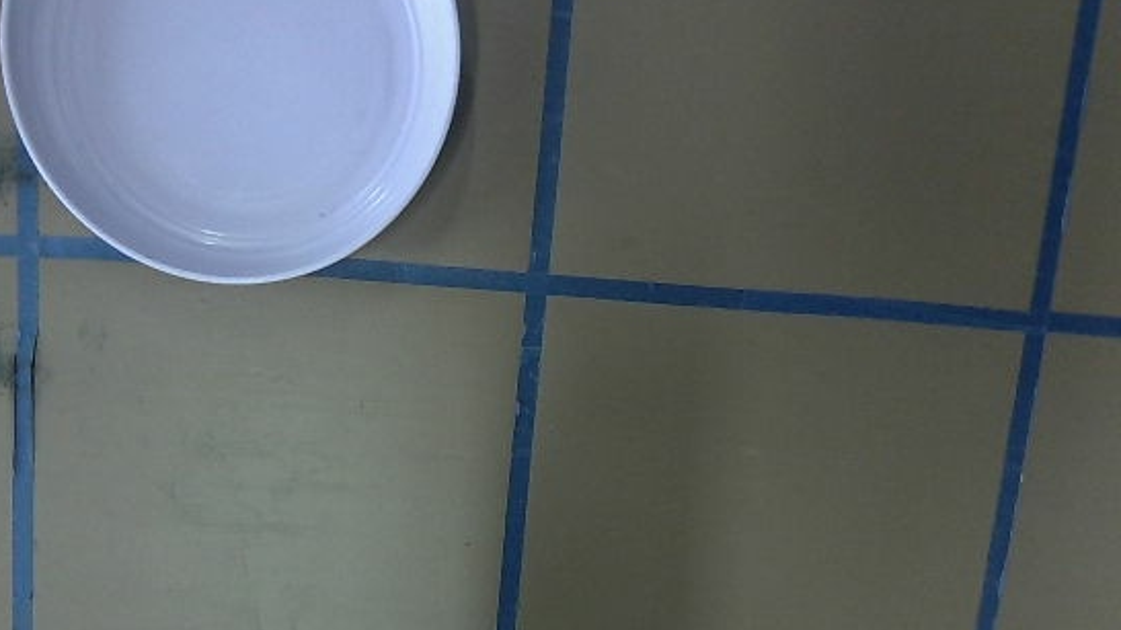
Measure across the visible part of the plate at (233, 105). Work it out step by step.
Actual size ≈ 19.1 cm
Edges: (13, 111), (452, 111)
Apparent size = 452 - 13 = 439 px
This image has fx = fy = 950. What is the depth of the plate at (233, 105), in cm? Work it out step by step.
Distance = focal length × actual size / apparent size = 950 × 19.1 / 439 = 41.3 cm
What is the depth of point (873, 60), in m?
0.43
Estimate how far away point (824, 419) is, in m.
0.46
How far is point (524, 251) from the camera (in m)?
0.45
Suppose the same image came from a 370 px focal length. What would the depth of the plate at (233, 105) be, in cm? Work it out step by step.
Distance = focal length × actual size / apparent size = 370 × 19.1 / 439 = 16.1 cm
